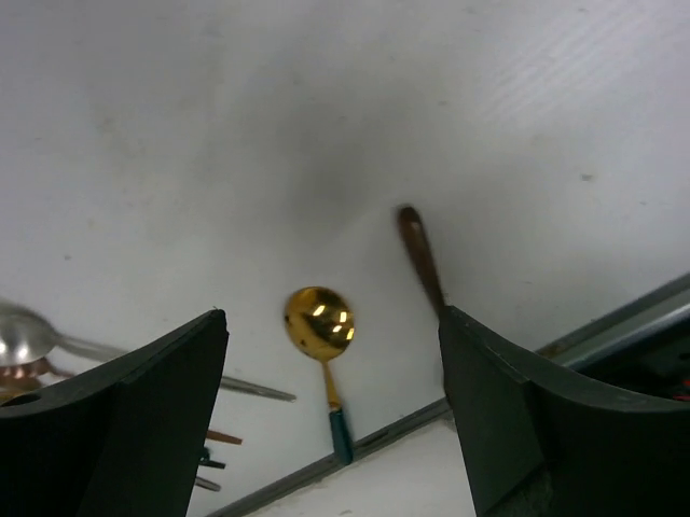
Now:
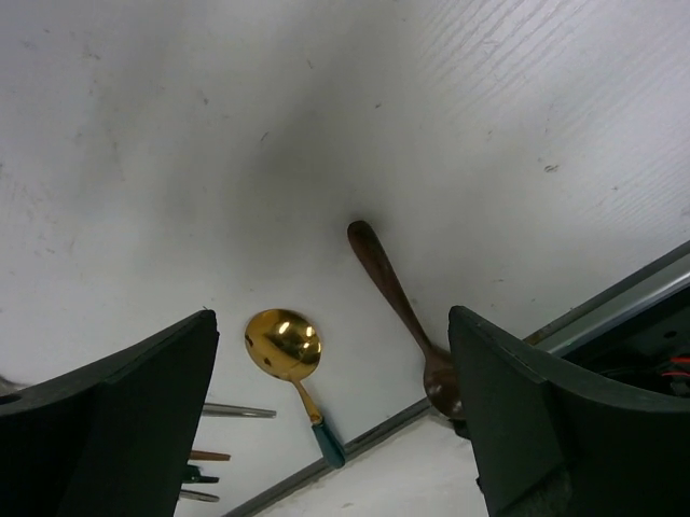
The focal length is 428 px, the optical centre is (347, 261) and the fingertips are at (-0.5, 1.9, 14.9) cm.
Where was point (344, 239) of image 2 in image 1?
[391, 225]
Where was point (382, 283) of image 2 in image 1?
[421, 272]
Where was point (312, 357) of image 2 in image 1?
[341, 342]
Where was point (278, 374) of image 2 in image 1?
[308, 352]
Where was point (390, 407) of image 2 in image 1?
[405, 407]
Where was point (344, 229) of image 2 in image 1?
[392, 216]
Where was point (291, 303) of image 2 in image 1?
[332, 283]
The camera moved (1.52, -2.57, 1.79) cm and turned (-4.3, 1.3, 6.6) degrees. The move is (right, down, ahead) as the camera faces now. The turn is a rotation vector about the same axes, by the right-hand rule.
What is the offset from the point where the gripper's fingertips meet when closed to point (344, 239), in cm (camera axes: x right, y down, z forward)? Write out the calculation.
In image 1: (391, 225)
Lens distortion: small
Corrected for the turn = (391, 225) rotated by (4.3, -1.3, -6.6) degrees = (375, 188)
Shift in y = 188 − 239 = -51 px
Pixels from centre = 188 − 261 = -73 px
Depth = (focal length × move down − pixels from centre × move ahead) / shift = (428 × (-2.57) − (-73) × 1.79) / (-51) = (-1099.96 − (-130.67)) / (-51) = -969.29 / (-51) = 19.0 cm
Right of the camera = (x − centre x) × depth / focal length = (344 − 347) × 19.0 / 428 = -0.1 cm
Down from the camera = (y − centre y) × depth / focal length = (239 − 261) × 19.0 / 428 = -1.0 cm
From the fingertips = (right, down, depth) − fingertips = (-0.1, -1.0, 19.0) − (-0.5, 1.9, 14.9) = (0.4, -2.9, 4.1) cm
Between the fingers? no
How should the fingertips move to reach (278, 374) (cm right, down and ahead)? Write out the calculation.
In image 1: (308, 352)
Lens distortion: small
Corrected for the turn = (308, 352) rotated by (4.3, -1.3, -6.6) degrees = (308, 323)
Shift in y = 323 − 374 = -51 px
Pixels from centre = 323 − 261 = 62 px
Depth = (focal length × move down − pixels from centre × move ahead) / shift = (428 × (-2.57) − 62 × 1.79) / (-51) = (-1099.96 − 110.98) / (-51) = -1210.94 / (-51) = 23.7 cm
Right of the camera = (x − centre x) × depth / focal length = (278 − 347) × 23.7 / 428 = -3.8 cm
Down from the camera = (y − centre y) × depth / focal length = (374 − 261) × 23.7 / 428 = 6.3 cm
From the fingertips = (right, down, depth) − fingertips = (-3.8, 6.3, 23.7) − (-0.5, 1.9, 14.9) = (-3.3, 4.4, 8.8) cm
Between the fingers? no
